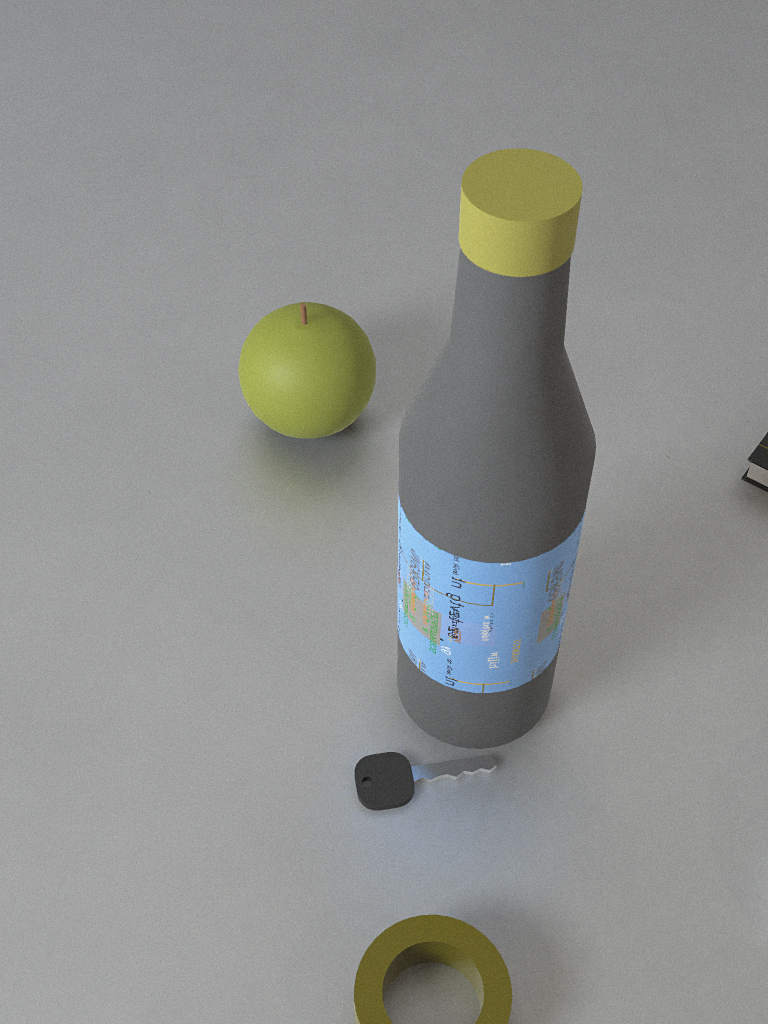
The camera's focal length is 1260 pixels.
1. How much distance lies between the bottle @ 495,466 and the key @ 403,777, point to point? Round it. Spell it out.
fifteen centimetres
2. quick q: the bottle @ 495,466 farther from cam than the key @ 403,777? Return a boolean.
false
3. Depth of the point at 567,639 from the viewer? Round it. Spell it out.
fifty centimetres
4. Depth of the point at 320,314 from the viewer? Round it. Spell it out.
fifty-four centimetres
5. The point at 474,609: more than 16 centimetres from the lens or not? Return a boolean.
true
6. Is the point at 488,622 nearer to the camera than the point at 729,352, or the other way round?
the point at 488,622
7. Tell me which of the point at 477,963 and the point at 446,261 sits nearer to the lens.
the point at 477,963
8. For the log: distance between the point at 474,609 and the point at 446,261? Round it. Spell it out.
thirty centimetres
